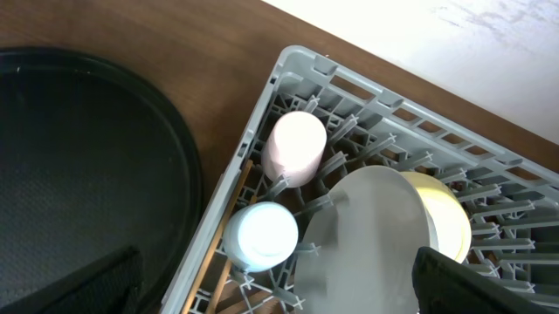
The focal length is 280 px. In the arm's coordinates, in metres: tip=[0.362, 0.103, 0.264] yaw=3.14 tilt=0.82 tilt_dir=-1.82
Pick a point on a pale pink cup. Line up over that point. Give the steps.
Pale pink cup: pixel (295, 146)
Spot straight below the gripper: (222, 260)
Error right in the picture ≈ 0.061 m
Error up in the picture ≈ 0.114 m
Picture right, in the arm's axes = (cos(yaw), sin(yaw)) = (cos(3.14), sin(3.14)) = (-1.000, 0.002)
Picture up, in the arm's axes = (-sin(yaw), cos(yaw)) = (-0.002, -1.000)
Move = error right · picture right + error up · picture up = 0.061 · (-1.000, 0.002) + 0.114 · (-0.002, -1.000) = (-0.061, -0.114) m
Goal = tip + move = (0.362, 0.103) + (-0.061, -0.114) = (0.301, -0.011) m
Distance to move = √((-0.061)² + (-0.114)²) = 0.129 m
Lined up before the move (within 0.02 m)? 0.129 ≥ 0.02, so no
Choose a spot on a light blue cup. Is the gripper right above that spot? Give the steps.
Light blue cup: pixel (260, 235)
Spot straight below the gripper: (222, 260)
Error right in the picture ≈ 0.026 m
Error up in the picture ≈ 0.022 m
Picture right, in the arm's axes = (cos(yaw), sin(yaw)) = (cos(3.14), sin(3.14)) = (-1.000, 0.002)
Picture up, in the arm's axes = (-sin(yaw), cos(yaw)) = (-0.002, -1.000)
Move = error right · picture right + error up · picture up = 0.026 · (-1.000, 0.002) + 0.022 · (-0.002, -1.000) = (-0.026, -0.022) m
Goal = tip + move = (0.362, 0.103) + (-0.026, -0.022) = (0.336, 0.081) m
Distance to move = √((-0.026)² + (-0.022)²) = 0.034 m
Lined up (within 0.02 m)? 0.034 ≥ 0.02, so no
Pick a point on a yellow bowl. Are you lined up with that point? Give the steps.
Yellow bowl: pixel (450, 217)
Spot straight below the gripper: (222, 260)
Error right in the picture ≈ 0.204 m
Error up in the picture ≈ 0.039 m
Picture right, in the arm's axes = (cos(yaw), sin(yaw)) = (cos(3.14), sin(3.14)) = (-1.000, 0.002)
Picture up, in the arm's axes = (-sin(yaw), cos(yaw)) = (-0.002, -1.000)
Move = error right · picture right + error up · picture up = 0.204 · (-1.000, 0.002) + 0.039 · (-0.002, -1.000) = (-0.204, -0.039) m
Goal = tip + move = (0.362, 0.103) + (-0.204, -0.039) = (0.158, 0.064) m
Distance to move = √((-0.204)² + (-0.039)²) = 0.208 m
Lined up (within 0.02 m)? 0.208 ≥ 0.02, so no
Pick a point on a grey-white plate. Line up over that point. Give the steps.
Grey-white plate: pixel (367, 235)
Spot straight below the gripper: (222, 260)
Error right in the picture ≈ 0.131 m
Error up in the picture ≈ 0.023 m
Picture right, in the arm's axes = (cos(yaw), sin(yaw)) = (cos(3.14), sin(3.14)) = (-1.000, 0.002)
Picture up, in the arm's axes = (-sin(yaw), cos(yaw)) = (-0.002, -1.000)
Move = error right · picture right + error up · picture up = 0.131 · (-1.000, 0.002) + 0.023 · (-0.002, -1.000) = (-0.131, -0.023) m
Goal = tip + move = (0.362, 0.103) + (-0.131, -0.023) = (0.231, 0.080) m
Distance to move = √((-0.131)² + (-0.023)²) = 0.133 m
Lined up before the move (within 0.02 m)? 0.133 ≥ 0.02, so no
